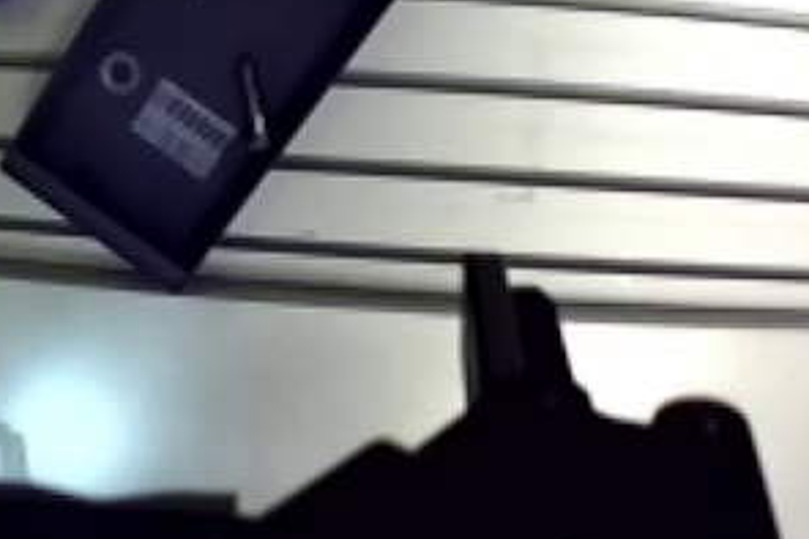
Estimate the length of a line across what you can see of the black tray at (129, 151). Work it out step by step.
True size ≈ 12.9 cm
Edges: (97, 4), (289, 139)
Apparent size = √((289 − 97)² + (139 − 4)²) = 235 px
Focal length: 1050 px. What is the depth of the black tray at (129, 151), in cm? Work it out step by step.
Depth = focal length × true size ÷ apparent size = 1050 × 12.9 ÷ 235 = 57.6 cm
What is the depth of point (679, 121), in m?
0.56
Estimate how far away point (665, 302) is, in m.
0.60
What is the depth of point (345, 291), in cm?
60.2
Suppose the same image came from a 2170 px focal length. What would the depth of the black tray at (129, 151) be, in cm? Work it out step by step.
Depth = focal length × true size ÷ apparent size = 2170 × 12.9 ÷ 235 = 119.1 cm
